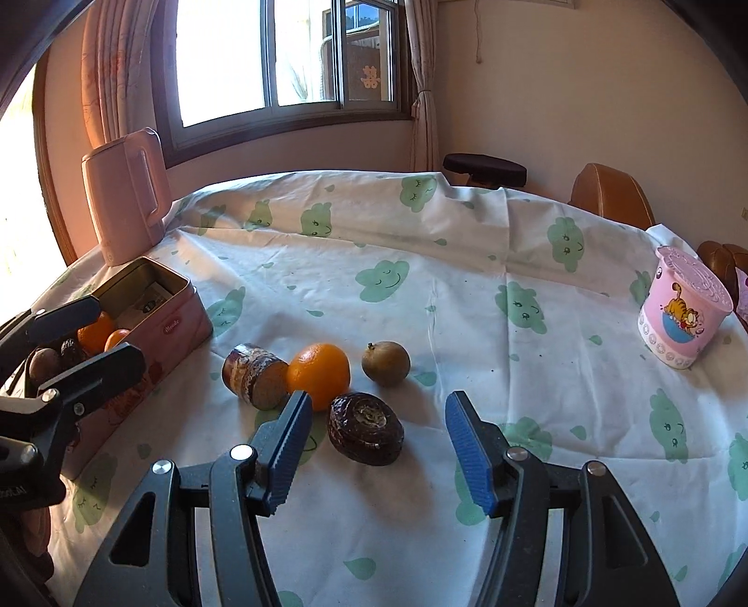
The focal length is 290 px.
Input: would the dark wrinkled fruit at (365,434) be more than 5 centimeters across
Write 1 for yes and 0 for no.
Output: 0
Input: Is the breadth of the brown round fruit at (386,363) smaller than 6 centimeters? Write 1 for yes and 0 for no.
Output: 1
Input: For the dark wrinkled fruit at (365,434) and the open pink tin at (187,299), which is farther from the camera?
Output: The open pink tin
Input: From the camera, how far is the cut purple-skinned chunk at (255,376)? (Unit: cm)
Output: About 14.0 centimeters
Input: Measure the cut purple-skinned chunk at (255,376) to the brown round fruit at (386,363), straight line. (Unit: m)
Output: About 0.072 meters
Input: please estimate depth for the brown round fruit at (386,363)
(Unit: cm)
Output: About 16.0 centimeters
